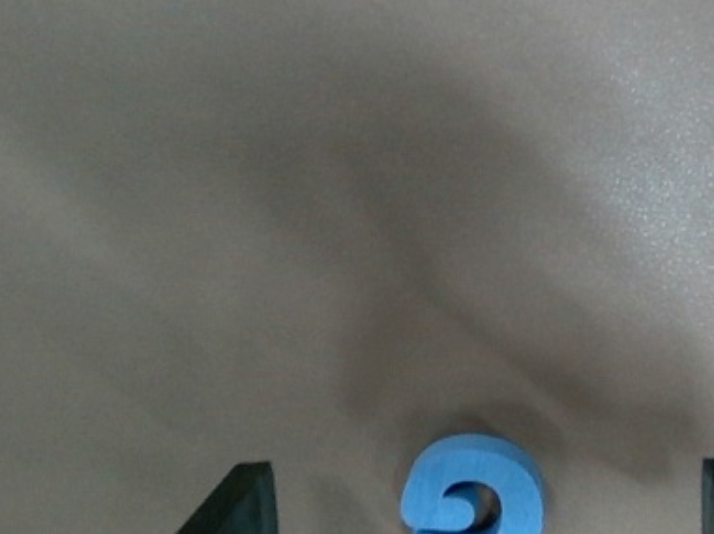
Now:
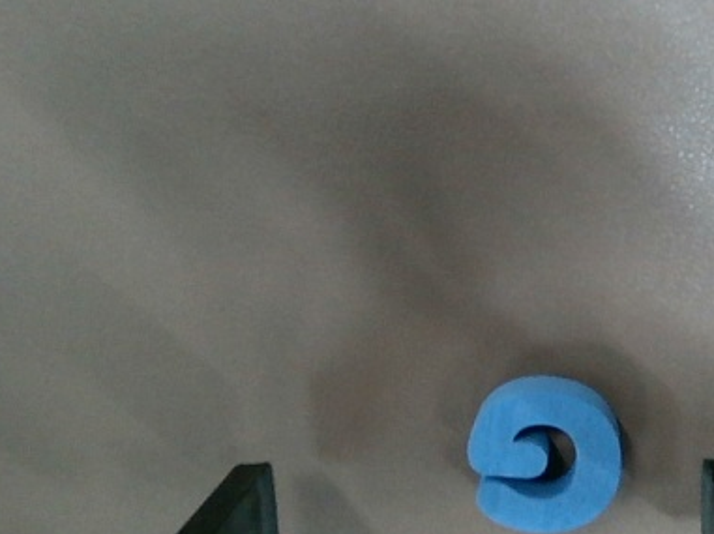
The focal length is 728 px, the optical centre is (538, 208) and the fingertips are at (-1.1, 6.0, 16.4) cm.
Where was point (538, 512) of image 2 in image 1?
out of view
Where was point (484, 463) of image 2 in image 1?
[416, 517]
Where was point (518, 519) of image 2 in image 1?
out of view
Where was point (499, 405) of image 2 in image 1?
[430, 463]
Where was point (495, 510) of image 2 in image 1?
out of view
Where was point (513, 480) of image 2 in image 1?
[443, 533]
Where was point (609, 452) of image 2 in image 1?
[532, 504]
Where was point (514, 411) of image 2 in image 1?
[444, 468]
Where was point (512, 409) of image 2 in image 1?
[442, 466]
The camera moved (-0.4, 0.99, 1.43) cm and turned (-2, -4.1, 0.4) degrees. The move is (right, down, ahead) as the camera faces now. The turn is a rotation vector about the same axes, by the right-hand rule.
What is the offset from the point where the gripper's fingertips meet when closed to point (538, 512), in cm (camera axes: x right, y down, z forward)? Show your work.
Match in image 1: out of view, so can't triangulate
Depth ~ 14.6 cm
Right of the camera = (x - centre x) * depth / focal length = (538 - 538) * 14.6 / 728 = 0.0 cm
Down from the camera = (y - centre y) * depth / focal length = (512 - 208) * 14.6 / 728 = 6.1 cm
From the fingertips = (right, down, depth) - fingertips = (0.0, 6.1, 14.6) - (-1.1, 6.0, 16.4) = (1.1, 0.1, -1.8) cm
Would the fingertips close on that exact spot? yes
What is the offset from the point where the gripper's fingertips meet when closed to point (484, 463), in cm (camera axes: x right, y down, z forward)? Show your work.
Match in image 1: (416, 517)
Lens distortion: small
With the camera's turn undone = (416, 517) rotated by (2, 4.1, -0.4) degrees = (472, 485)
Disparity in y = 485 - 463 = 22 px
Pixels from centre = 485 - 208 = 277 px
Depth = (focal length * move down - pixels from centre * move ahead) / disparity = (728 * 0.99 - 277 * 1.43) / 22 = (720.72 - 396.11) / 22 = 324.61 / 22 = 14.8 cm
Right of the camera = (x - centre x) * depth / focal length = (484 - 538) * 14.8 / 728 = -1.1 cm
Down from the camera = (y - centre y) * depth / focal length = (463 - 208) * 14.8 / 728 = 5.2 cm
From the fingertips = (right, down, depth) - fingertips = (-1.1, 5.2, 14.8) - (-1.1, 6.0, 16.4) = (0.0, -0.8, -1.6) cm
Would the fingertips close on that exact spot? yes
